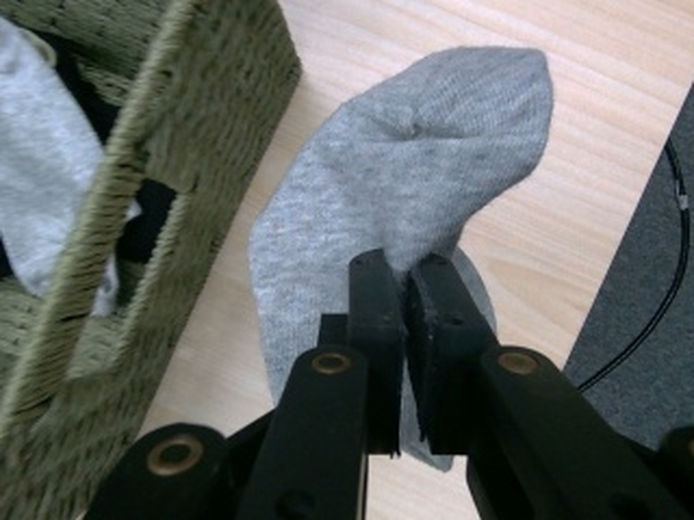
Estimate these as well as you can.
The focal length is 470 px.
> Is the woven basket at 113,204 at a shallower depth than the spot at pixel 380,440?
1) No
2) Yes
1
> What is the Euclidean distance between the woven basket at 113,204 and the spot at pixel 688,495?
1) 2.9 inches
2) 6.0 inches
2
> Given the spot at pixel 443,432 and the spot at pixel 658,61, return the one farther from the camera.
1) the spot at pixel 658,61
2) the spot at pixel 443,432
1
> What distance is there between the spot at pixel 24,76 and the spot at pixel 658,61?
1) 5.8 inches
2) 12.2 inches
2
